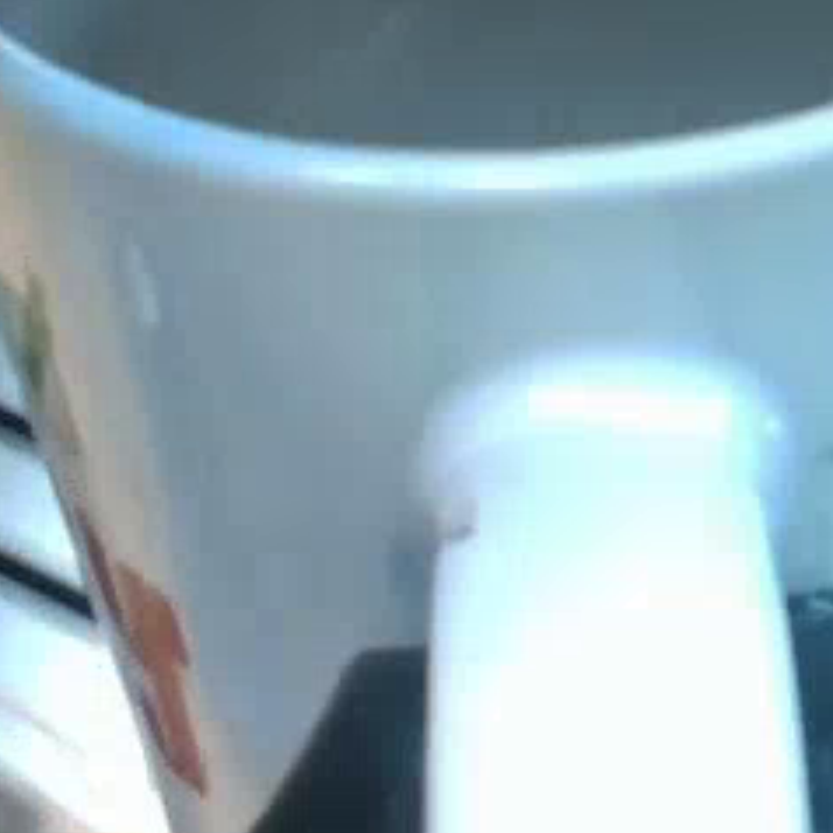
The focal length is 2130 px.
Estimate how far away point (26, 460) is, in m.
0.214
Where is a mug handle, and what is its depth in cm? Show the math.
Pixel: (607, 589)
Opposite edges: (424, 760), (800, 723)
Span in pixels = √((800 − 424)² + (760 − 723)²) = 378 px
Actual span ≈ 1.6 cm
Distance = focal length × actual span / span in pixels = 2130 × 1.6 / 378 = 9.0 cm
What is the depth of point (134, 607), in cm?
13.8
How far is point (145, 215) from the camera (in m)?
0.114
